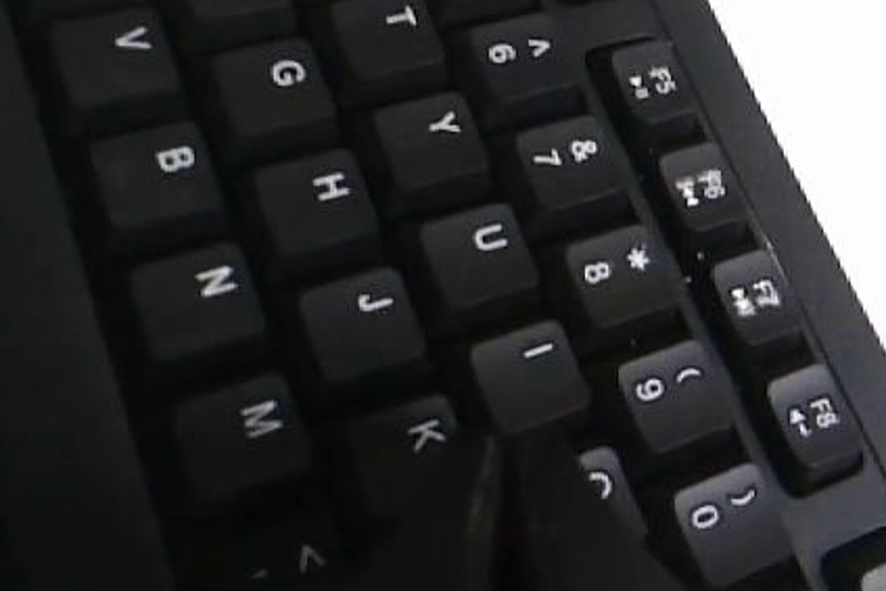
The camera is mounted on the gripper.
The distance between the lens and the keyboard near x=283, y=149 is 5.8 inches.
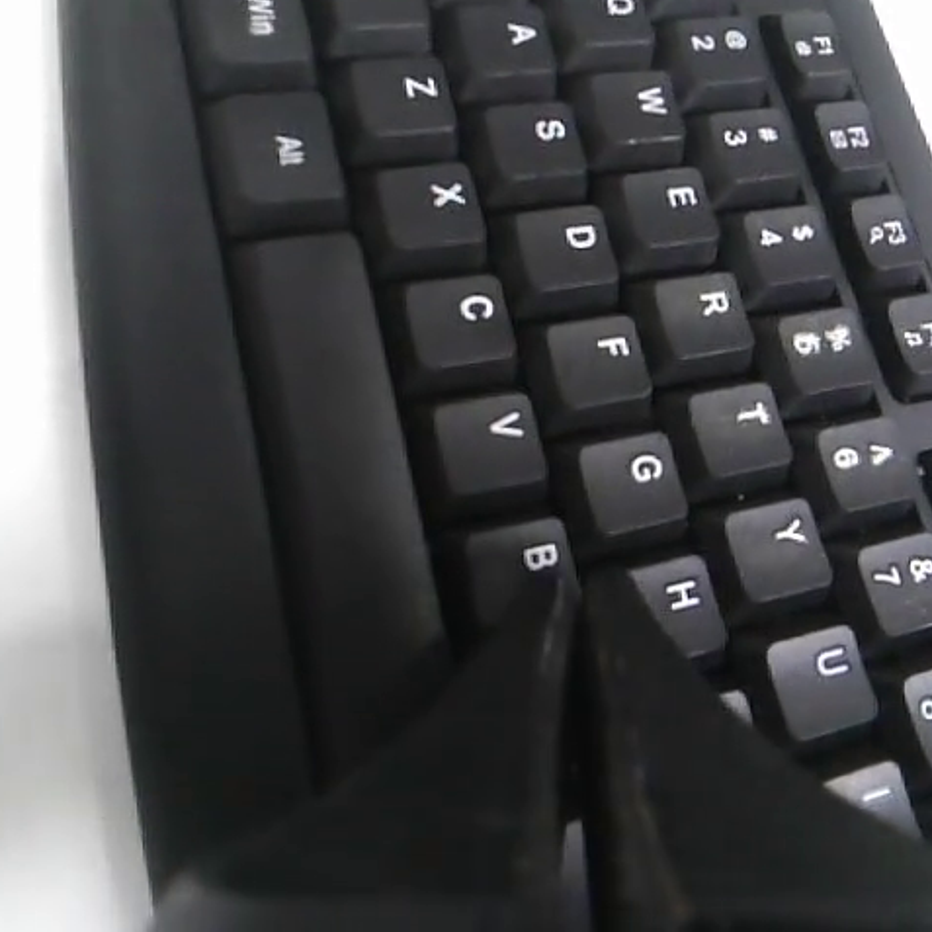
The distance between the lens and the keyboard near x=477, y=292 is 5.6 inches.
